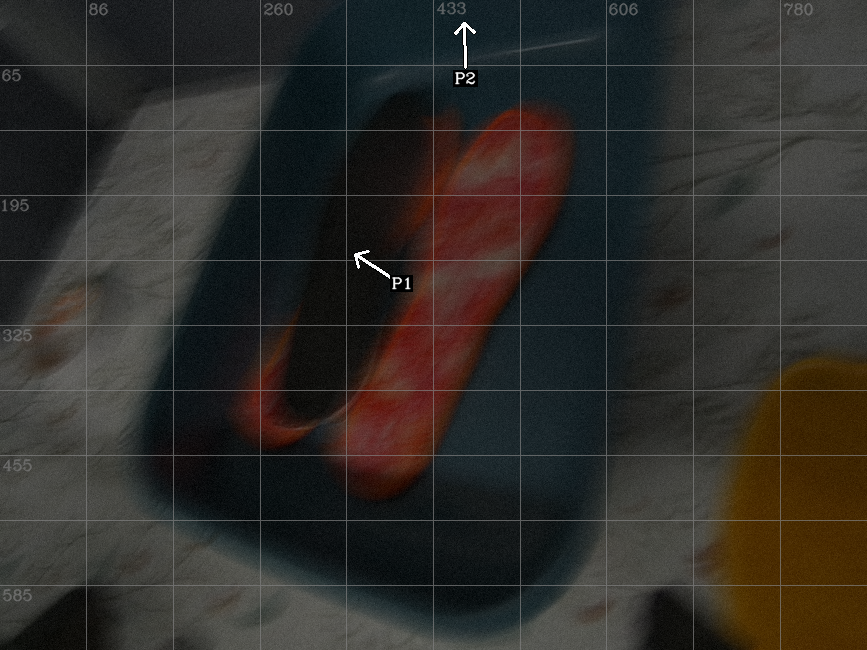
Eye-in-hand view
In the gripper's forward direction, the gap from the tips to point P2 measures 35 cm.
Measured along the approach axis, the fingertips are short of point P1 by 27 cm.
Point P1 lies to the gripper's left.
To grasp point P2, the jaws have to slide right.
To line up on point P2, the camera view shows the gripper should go up.
